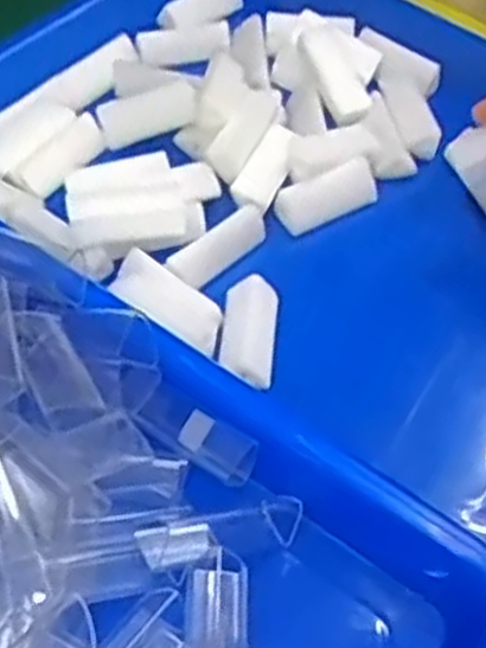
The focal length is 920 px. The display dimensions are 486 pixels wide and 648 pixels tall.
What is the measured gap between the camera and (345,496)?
306 millimetres

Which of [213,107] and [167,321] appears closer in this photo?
[167,321]

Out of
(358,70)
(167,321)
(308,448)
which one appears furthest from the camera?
(358,70)

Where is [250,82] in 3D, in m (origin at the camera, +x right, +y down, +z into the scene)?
(0.005, -0.114, 0.453)

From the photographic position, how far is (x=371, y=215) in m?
0.426

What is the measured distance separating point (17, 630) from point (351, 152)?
0.253 m

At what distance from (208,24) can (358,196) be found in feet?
0.440

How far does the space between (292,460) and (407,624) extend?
0.067 meters

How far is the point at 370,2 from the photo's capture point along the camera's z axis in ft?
1.586

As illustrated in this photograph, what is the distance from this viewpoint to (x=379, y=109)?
442 mm

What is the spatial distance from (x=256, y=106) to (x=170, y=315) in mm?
120

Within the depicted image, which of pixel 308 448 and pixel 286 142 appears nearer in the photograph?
pixel 308 448

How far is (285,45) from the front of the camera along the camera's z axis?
1.534 ft

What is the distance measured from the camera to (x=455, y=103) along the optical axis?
0.446 meters

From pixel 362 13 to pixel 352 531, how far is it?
28.9 cm

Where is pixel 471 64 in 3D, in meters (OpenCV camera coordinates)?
(0.113, -0.127, 0.459)

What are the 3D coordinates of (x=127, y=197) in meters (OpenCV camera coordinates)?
(-0.045, -0.049, 0.377)

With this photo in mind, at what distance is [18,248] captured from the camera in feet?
1.171

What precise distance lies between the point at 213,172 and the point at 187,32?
0.111 m

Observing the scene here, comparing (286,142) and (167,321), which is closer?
(167,321)

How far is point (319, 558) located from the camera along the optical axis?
308 millimetres

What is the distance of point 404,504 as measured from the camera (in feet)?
0.969

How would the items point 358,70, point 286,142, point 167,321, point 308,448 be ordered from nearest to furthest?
point 308,448 < point 167,321 < point 286,142 < point 358,70
